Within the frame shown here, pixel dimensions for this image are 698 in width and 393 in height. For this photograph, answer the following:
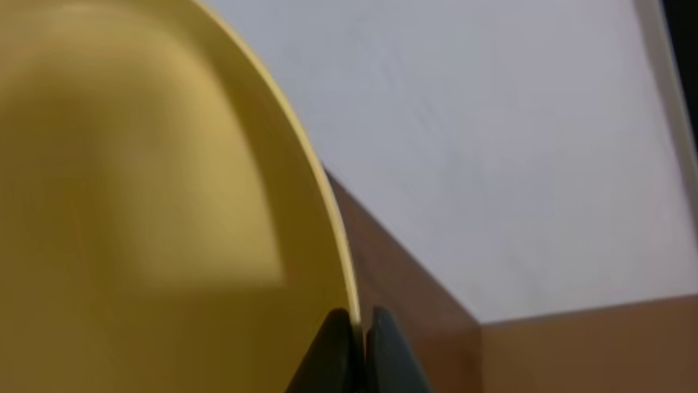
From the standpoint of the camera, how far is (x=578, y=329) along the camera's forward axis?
811 millimetres

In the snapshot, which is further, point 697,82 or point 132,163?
point 697,82

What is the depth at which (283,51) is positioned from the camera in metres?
0.471

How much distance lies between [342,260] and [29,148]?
0.304 feet

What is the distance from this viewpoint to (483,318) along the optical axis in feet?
2.918

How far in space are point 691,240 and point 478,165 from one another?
1.046 feet

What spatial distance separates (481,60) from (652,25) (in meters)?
0.144

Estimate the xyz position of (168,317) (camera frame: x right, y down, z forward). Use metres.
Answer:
(-0.043, 0.029, 0.121)

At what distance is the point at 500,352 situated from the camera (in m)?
0.866

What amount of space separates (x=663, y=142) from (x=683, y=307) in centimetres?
35.1

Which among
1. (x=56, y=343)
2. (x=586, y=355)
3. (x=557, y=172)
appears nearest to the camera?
(x=56, y=343)

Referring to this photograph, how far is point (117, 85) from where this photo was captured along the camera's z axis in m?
0.121

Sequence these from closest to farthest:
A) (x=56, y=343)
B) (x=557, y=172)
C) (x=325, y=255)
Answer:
(x=325, y=255)
(x=56, y=343)
(x=557, y=172)

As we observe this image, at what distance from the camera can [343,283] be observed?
99mm

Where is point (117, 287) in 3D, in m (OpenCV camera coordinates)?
(-0.057, 0.023, 0.125)

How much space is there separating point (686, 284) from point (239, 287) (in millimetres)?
812

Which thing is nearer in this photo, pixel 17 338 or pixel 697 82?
pixel 17 338

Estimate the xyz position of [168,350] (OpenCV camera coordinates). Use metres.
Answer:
(-0.043, 0.037, 0.122)

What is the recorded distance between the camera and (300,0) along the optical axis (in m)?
0.424

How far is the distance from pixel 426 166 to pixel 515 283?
30.7 centimetres

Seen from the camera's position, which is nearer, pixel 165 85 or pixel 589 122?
pixel 165 85

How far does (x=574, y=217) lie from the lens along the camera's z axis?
2.068 ft

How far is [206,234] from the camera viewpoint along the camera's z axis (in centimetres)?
11.5
